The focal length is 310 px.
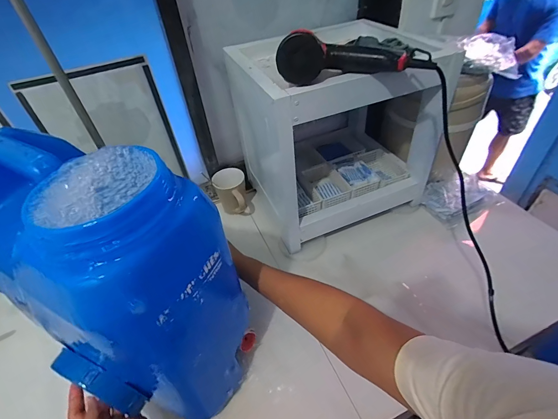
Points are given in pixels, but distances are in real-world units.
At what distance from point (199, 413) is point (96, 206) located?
36.4cm

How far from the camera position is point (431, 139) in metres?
0.642

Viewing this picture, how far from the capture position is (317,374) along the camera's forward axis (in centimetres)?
51.0

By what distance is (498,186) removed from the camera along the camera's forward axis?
87.80 inches

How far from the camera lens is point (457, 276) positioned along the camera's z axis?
0.627 metres

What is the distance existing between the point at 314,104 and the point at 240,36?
32.3 centimetres

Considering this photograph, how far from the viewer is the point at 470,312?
0.572 metres

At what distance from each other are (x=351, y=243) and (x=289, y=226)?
156 mm

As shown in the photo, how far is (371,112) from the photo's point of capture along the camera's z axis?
84.8 centimetres

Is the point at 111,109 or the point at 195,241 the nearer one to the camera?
the point at 195,241

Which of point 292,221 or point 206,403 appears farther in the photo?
point 292,221

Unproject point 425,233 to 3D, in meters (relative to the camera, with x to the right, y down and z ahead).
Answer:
(0.337, 0.055, 0.707)

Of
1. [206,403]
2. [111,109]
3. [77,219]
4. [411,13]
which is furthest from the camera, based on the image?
[411,13]

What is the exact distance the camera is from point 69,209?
24.2 cm

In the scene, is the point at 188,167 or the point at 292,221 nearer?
the point at 292,221

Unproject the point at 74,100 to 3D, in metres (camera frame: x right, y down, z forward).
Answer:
(-0.283, -0.151, 0.425)

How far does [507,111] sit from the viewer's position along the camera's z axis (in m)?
1.921

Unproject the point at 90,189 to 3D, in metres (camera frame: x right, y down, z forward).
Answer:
(-0.158, -0.017, 0.257)

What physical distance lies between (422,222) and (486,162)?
1.941 metres

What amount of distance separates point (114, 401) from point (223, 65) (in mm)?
647

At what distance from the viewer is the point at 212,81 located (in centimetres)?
71.7

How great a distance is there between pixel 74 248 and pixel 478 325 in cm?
63.1

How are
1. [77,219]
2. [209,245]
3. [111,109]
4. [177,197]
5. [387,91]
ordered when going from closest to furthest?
[77,219] → [177,197] → [209,245] → [387,91] → [111,109]
